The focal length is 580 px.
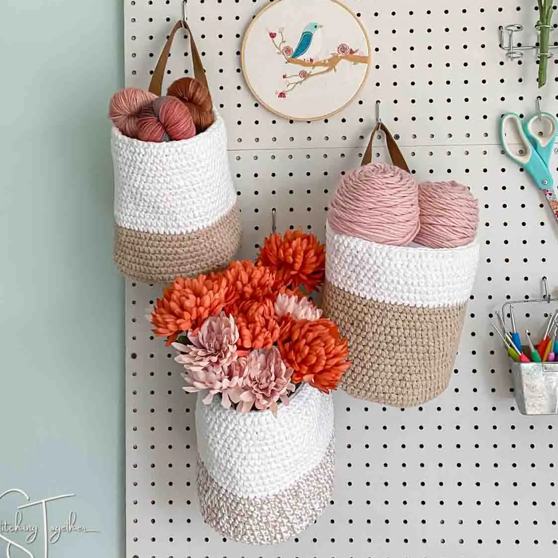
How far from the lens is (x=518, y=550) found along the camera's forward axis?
866mm

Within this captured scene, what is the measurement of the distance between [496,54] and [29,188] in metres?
0.74

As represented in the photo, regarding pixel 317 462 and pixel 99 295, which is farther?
pixel 99 295

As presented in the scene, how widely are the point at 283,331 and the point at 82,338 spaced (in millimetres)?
413

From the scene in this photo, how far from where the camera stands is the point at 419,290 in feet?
2.30

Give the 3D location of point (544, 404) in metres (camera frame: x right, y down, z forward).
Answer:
(0.36, 0.17, 0.78)

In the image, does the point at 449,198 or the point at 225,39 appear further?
the point at 225,39

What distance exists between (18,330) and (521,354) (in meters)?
0.77

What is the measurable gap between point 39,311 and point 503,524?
79cm

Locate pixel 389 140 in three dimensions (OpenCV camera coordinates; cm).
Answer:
(16, -20, 83)

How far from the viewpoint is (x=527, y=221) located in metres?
0.86

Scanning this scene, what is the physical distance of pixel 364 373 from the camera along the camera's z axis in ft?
2.42

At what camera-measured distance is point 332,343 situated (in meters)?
0.65

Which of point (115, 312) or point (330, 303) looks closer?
point (330, 303)

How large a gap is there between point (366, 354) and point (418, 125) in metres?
0.36

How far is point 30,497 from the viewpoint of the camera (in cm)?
95

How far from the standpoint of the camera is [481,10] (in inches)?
33.5

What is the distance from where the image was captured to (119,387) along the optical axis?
36.7 inches

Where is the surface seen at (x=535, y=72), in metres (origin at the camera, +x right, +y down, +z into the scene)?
(0.37, -0.30, 0.85)

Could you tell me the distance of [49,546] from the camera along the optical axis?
94cm

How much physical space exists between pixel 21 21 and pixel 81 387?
59 centimetres
